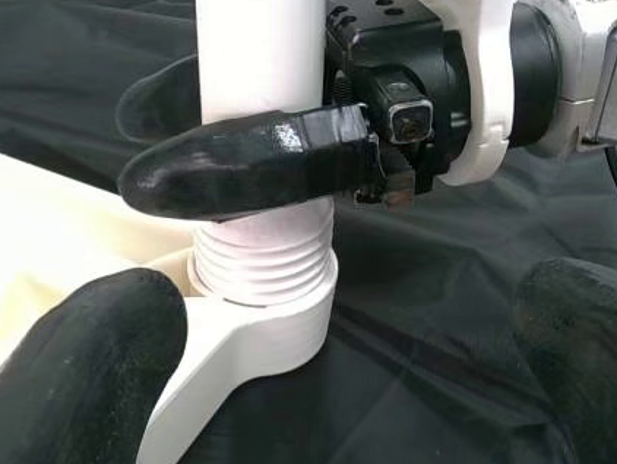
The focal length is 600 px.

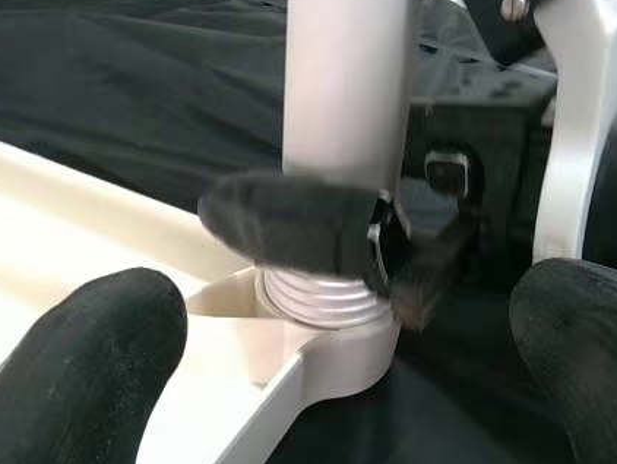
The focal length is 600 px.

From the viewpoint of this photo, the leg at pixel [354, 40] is 15 cm away.
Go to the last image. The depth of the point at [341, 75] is 16 cm.
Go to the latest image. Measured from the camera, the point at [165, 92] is 36 cm away.
